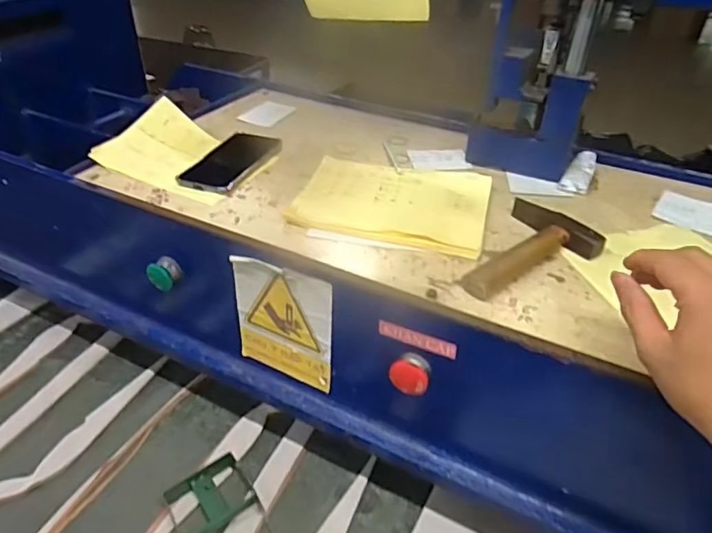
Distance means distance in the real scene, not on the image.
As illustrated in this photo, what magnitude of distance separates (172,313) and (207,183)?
0.326 m

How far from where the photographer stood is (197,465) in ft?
2.311

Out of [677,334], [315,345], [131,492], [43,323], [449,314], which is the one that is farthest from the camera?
[43,323]

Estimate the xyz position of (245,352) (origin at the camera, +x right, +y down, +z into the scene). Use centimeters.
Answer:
(-13.9, 10.8, 66.9)

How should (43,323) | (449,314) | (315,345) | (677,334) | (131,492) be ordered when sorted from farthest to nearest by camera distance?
(43,323) > (131,492) > (315,345) > (449,314) > (677,334)

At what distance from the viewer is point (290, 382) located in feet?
2.164

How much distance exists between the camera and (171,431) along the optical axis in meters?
0.753

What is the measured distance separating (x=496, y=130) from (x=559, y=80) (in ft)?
0.362

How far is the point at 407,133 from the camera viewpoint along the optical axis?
2.747 ft

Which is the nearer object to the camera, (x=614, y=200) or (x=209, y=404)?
(x=614, y=200)

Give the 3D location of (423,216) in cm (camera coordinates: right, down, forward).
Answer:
(7.9, -6.0, 63.1)

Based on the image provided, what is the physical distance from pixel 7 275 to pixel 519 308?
807 mm

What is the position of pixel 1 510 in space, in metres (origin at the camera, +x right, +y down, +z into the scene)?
(-0.434, 0.299, 0.652)

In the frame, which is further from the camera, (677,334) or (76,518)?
(76,518)

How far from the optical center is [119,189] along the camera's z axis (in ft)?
2.239

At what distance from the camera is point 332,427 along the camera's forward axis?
2.086ft

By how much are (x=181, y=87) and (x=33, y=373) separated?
608 millimetres

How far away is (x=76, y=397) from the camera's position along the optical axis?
0.787 meters

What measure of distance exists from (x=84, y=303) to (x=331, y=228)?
0.422 meters

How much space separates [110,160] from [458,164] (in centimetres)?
48.2

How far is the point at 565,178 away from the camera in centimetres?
71.0

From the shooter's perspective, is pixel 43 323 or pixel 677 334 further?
pixel 43 323

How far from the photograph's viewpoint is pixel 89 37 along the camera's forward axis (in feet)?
3.342
